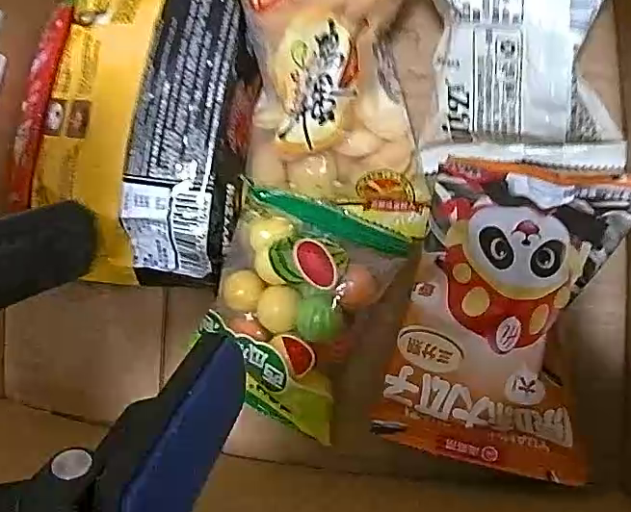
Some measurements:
Input: Determine whether the spot at (328, 370) is located at a distance greater than 16 in from the camera.
[A] No [B] Yes
Output: A
Input: Find the depth of the spot at (10, 465).
[A] 7.8 in [B] 11.7 in
Output: A
Input: Need depth of the spot at (158, 306) from the camera.
[A] 4.5 in [B] 16.6 in [C] 7.0 in [D] 10.8 in
Output: D
Input: please estimate depth for the spot at (253, 248)
[A] 74.9 in [B] 37.3 in [C] 9.2 in [D] 18.6 in
Output: C
Input: Measured from the camera, is the spot at (74, 346) farther than the spot at (527, 180)?
[A] No [B] Yes
Output: B
Input: Camera distance of the spot at (330, 275)?
[A] 8.4 in [B] 4.9 in
Output: A
Input: Roughly how far is the spot at (253, 248) from the spot at (10, 465) in the actual scene?
[A] 2.6 in [B] 3.7 in [C] 5.3 in
Output: C
